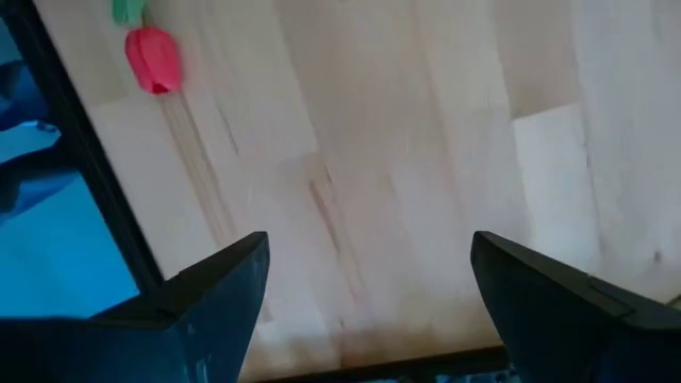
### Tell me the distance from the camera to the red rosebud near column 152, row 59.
25.1 cm

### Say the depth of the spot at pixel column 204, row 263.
8.0 cm

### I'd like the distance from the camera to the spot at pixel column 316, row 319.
32.0 cm

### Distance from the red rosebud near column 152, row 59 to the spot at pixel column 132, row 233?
16.5 cm

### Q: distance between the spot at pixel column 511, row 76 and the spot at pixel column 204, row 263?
24.4 cm

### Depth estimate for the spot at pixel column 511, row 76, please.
24.3 cm

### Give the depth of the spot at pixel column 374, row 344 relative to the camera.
31.8 cm

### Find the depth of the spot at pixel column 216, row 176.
29.7 cm

